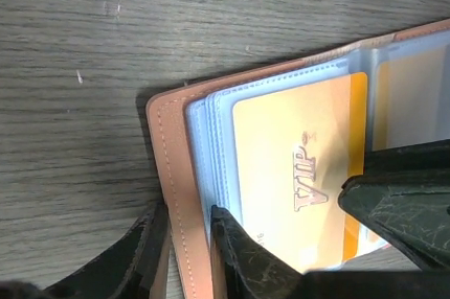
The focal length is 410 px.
Prompt: How far laterally do the gripper fingers have to travel to be aligned with the gold card seen at (298, 135)?
Response: right by 4.1 cm

Prompt: Tell me the sideways offset of the wallet seen at (427, 72) relative to the end effector.
Response: right by 9.9 cm

Prompt: How much do the fingers need to go left or right to get in line with the tan leather seen at (166, 107)?
Response: left by 0.6 cm

Prompt: If I'm looking through this camera, how far away is the tan leather seen at (166, 107)?
Response: 13.4 cm

Prompt: How much reach is still needed along the approach axis to get level with the wallet seen at (427, 72)?
Response: 5.5 cm

